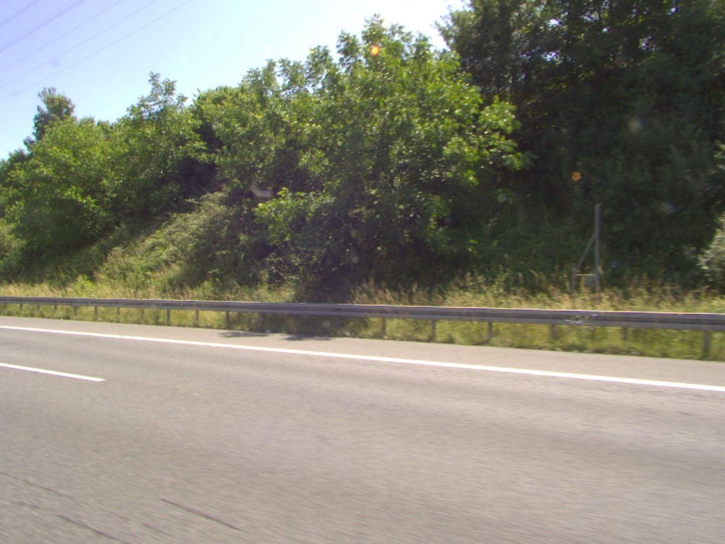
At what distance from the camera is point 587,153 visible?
18316 millimetres

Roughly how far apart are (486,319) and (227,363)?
619 cm

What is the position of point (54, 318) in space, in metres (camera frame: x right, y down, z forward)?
(-11.92, 1.73, 18.62)

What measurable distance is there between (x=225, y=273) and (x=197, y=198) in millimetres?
9099

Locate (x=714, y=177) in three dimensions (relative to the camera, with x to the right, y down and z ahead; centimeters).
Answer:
(974, -252, 1532)

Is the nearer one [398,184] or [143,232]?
[398,184]

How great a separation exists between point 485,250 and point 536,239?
159 cm

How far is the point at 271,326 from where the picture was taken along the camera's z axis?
14.7 m

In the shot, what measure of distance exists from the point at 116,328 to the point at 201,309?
2.63 metres

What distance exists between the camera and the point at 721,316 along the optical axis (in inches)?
402

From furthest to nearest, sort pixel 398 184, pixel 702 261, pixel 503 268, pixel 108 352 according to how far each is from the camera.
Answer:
pixel 398 184 → pixel 503 268 → pixel 702 261 → pixel 108 352

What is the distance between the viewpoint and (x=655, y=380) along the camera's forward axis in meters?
8.02

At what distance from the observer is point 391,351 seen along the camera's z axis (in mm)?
10565

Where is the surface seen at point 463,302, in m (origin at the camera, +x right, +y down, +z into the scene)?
(2.61, 0.77, 13.74)

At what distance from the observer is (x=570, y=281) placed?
1439 centimetres

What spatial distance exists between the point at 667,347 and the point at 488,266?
6544 mm

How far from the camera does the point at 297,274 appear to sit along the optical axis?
19592 millimetres

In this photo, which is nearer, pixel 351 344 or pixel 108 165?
pixel 351 344

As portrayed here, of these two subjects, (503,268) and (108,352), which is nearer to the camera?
(108,352)

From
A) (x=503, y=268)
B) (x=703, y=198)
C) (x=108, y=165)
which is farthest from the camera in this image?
(x=108, y=165)

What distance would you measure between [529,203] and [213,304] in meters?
11.9

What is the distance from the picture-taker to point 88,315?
1872cm

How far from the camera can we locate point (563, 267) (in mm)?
15584
